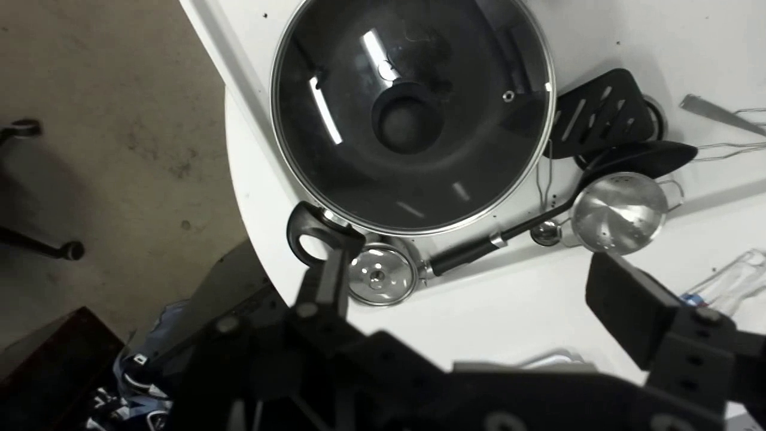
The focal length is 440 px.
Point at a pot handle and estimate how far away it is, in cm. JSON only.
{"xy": [294, 231], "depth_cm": 44.8}
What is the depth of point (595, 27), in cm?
43.9
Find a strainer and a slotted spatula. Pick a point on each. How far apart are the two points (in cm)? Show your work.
Strainer: at (620, 212), depth ~ 46.4 cm
Slotted spatula: at (604, 113), depth ~ 45.1 cm
Difference across the image ~ 10.4 cm
Depth difference = 46.4 - 45.1 = 1.3 cm
Total distance = sqrt(difference across the image**2 + depth difference**2) = sqrt(10.4**2 + 1.3**2) = 10.5 cm
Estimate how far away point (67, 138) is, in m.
1.35
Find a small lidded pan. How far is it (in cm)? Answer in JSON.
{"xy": [379, 276], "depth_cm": 53.7}
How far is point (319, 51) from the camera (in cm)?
42.8
